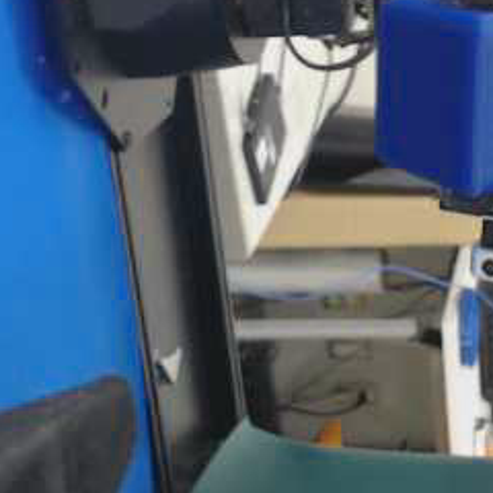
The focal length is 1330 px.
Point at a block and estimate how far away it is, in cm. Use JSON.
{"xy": [487, 91], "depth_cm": 30.1}
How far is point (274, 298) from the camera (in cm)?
266.7
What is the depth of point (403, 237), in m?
2.476
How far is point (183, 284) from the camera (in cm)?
91.3
